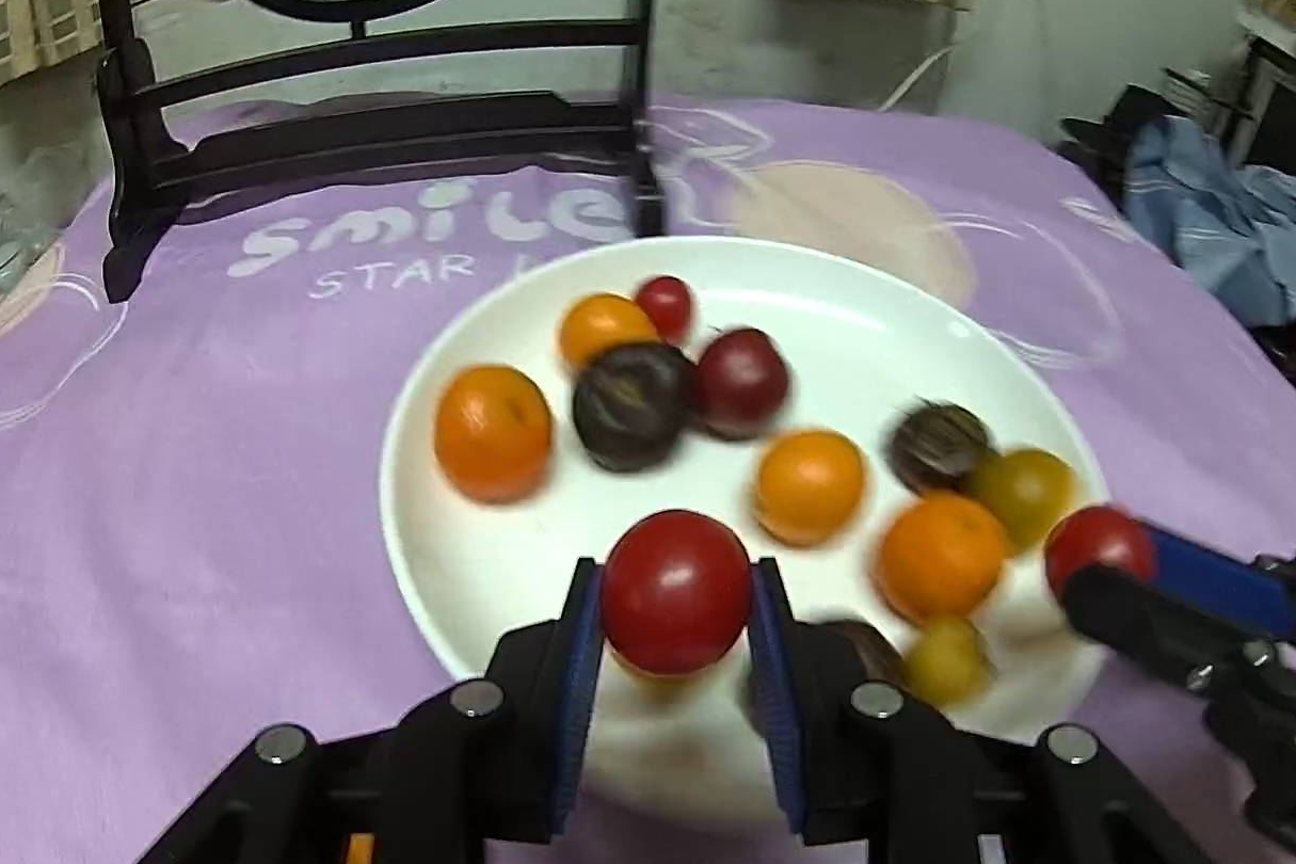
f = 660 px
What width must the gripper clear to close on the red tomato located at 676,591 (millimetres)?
26 mm or so.

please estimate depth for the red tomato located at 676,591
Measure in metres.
0.106 m.

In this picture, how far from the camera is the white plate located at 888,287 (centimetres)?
Somewhere near 29.4 cm.

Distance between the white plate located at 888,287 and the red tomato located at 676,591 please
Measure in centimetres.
They're about 23.1 cm apart.

